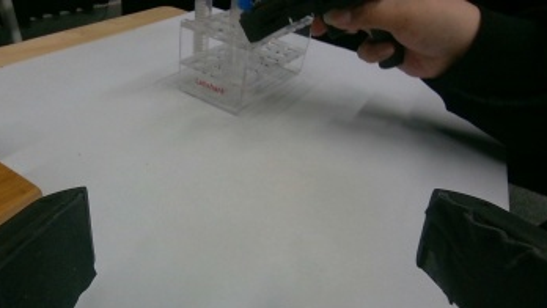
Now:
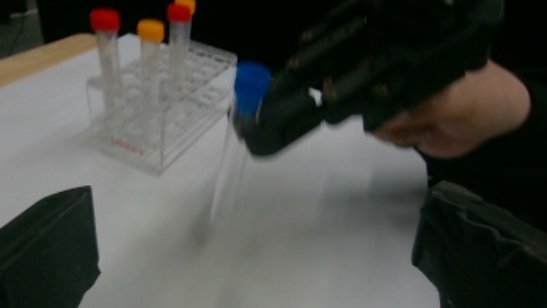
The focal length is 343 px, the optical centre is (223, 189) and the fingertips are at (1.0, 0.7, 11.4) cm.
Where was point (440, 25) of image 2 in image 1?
out of view
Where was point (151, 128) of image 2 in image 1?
[234, 70]
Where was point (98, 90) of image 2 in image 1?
[189, 31]
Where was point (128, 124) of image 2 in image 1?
[213, 67]
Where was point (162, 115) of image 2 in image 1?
[245, 59]
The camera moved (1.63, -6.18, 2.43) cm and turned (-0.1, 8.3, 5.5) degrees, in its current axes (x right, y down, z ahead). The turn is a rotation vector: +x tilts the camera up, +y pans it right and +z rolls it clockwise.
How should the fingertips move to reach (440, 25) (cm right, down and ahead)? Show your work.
In image 1: out of view, so can't triangulate
Depth by eye: about 16.1 cm
Right of the camera: about 10.3 cm
Down from the camera: about -7.8 cm
From the fingertips = (right, down, depth) - fingertips = (10.3, -7.8, 16.1) - (1.0, 0.7, 11.4) = (9.3, -8.5, 4.7) cm
Would the fingertips close on that exact spot? no
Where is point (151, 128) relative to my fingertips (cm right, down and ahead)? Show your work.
In image 1: (234, 70)
Lens distortion: small
Without the rotation = (234, 70) rotated by (0.1, -8.3, -5.5) degrees = (173, 70)
Parallax in y = 70 - 128 = -58 px
Pixels from centre = 70 - 189 = -119 px
Depth = (focal length * move down - pixels from centre * move ahead) / parallax = (343 * (-6.18) - (-119) * 2.43) / (-58) = (-2119.74 - (-289.17)) / (-58) = -1830.57 / (-58) = 31.6 cm
Right of the camera = (x - centre x) * depth / focal length = (151 - 223) * 31.6 / 343 = -6.6 cm
Down from the camera = (y - centre y) * depth / focal length = (128 - 189) * 31.6 / 343 = -5.6 cm
From the fingertips = (right, down, depth) - fingertips = (-6.6, -5.6, 31.6) - (1.0, 0.7, 11.4) = (-7.6, -6.3, 20.2) cm
Would the fingertips close on that exact spot? no
